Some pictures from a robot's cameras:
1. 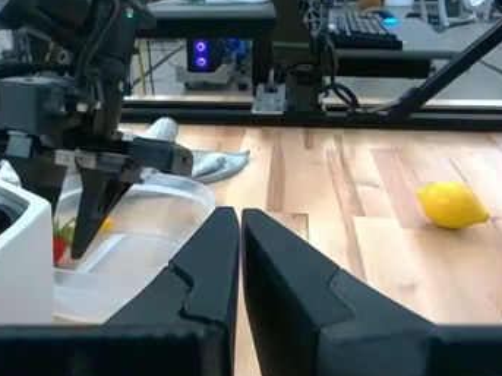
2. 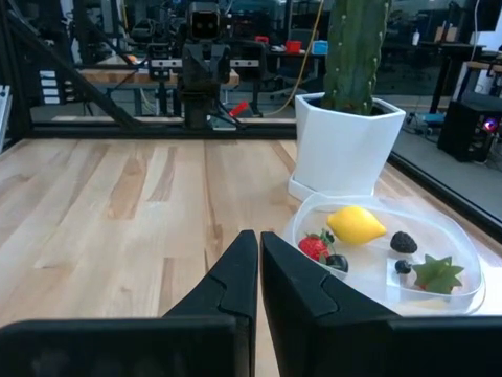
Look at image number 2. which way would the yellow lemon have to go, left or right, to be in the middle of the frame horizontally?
Left

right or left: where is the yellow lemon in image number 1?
Right

